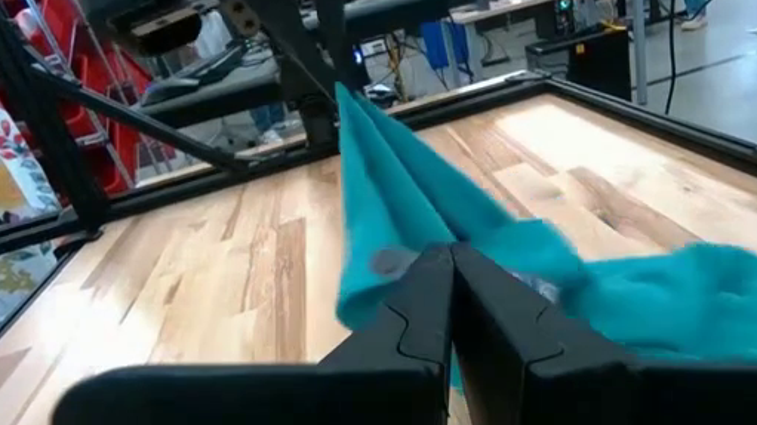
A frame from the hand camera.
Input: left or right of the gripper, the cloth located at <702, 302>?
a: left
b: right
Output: b
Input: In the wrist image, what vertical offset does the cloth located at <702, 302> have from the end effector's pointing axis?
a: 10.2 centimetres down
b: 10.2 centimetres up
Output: a
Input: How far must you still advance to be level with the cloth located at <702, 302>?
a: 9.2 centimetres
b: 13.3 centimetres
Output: b
